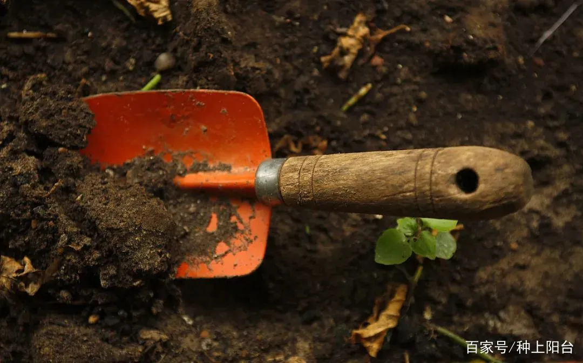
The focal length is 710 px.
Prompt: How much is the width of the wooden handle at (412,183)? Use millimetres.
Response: 24

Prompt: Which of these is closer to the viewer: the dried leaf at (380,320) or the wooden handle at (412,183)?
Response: wooden handle

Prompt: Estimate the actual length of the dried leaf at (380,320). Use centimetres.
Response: 3.5

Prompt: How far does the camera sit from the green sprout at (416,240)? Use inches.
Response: 12.7

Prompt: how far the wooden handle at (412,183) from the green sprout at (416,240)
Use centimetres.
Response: 7.1

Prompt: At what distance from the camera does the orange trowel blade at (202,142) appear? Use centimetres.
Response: 34.5

